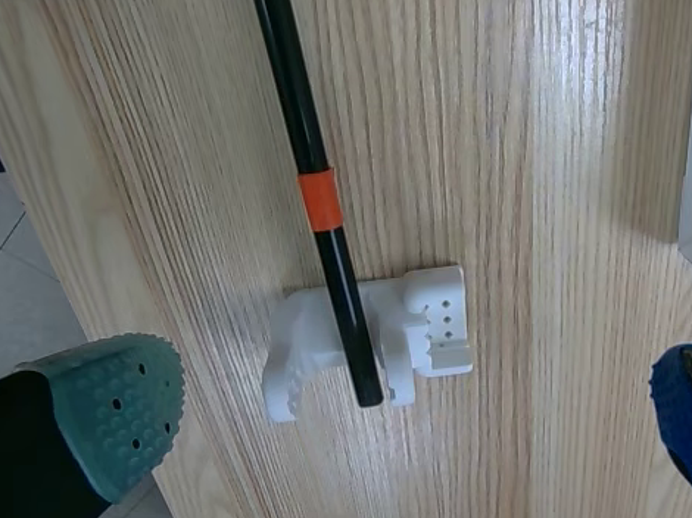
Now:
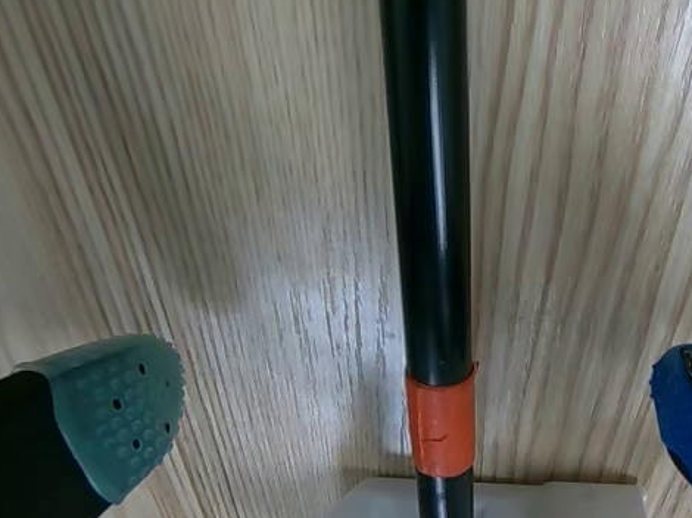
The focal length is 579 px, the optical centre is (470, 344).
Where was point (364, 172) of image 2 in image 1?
[261, 88]
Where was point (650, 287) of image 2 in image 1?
[421, 131]
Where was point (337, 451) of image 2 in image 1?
[276, 276]
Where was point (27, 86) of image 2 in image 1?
[86, 65]
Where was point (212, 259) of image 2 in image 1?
[188, 152]
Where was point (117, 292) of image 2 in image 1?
[136, 180]
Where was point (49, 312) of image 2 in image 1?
[97, 201]
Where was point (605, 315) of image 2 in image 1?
[404, 152]
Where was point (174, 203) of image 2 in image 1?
[165, 120]
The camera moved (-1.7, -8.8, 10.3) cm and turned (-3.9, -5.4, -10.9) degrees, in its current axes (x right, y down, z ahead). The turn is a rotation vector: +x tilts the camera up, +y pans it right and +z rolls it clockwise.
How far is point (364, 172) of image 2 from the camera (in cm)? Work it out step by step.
Match in image 1: (261, 88)
Lens distortion: small
With the camera's turn undone = (261, 88) rotated by (3.9, 5.4, 10.9) degrees = (370, 16)
Parallax in y = 16 - 172 = -156 px
Pixels from centre = 16 - 344 = -328 px
Depth = (focal length * move down - pixels from centre * move ahead) / parallax = (579 * (-8.8) - (-328) * 10.3) / (-156) = (-5095.2 - (-3378.4)) / (-156) = -1716.8 / (-156) = 11.0 cm
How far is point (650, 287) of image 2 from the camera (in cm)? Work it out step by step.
Match in image 1: (421, 131)
Lens distortion: small
With the camera's turn undone = (421, 131) rotated by (3.9, 5.4, 10.9) degrees = (521, 85)
Parallax in y = 85 - 287 = -202 px
Pixels from centre = 85 - 344 = -259 px
Depth = (focal length * move down - pixels from centre * move ahead) / parallax = (579 * (-8.8) - (-259) * 10.3) / (-202) = (-5095.2 - (-2667.7)) / (-202) = -2427.5 / (-202) = 12.0 cm
